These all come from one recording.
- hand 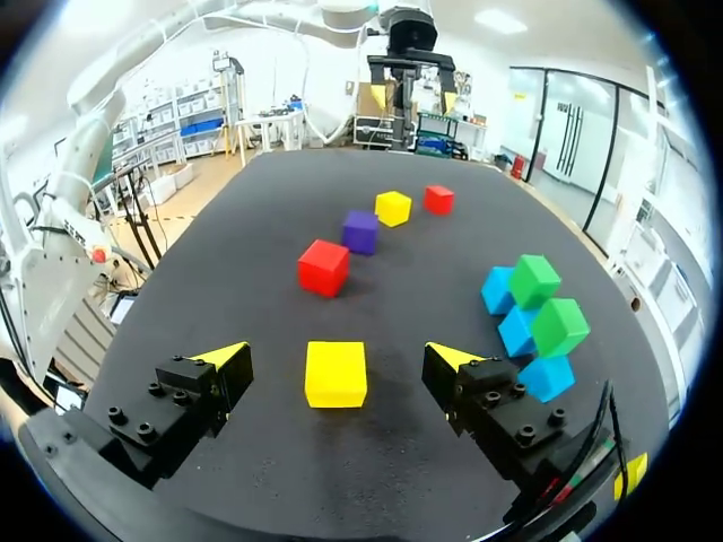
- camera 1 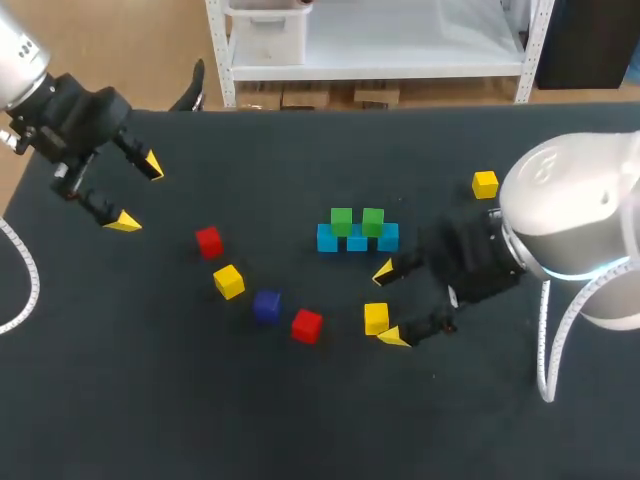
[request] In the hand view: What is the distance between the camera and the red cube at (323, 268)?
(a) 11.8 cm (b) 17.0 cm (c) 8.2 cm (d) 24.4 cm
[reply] b
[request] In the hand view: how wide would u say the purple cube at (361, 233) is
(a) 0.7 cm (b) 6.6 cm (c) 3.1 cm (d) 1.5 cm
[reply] c
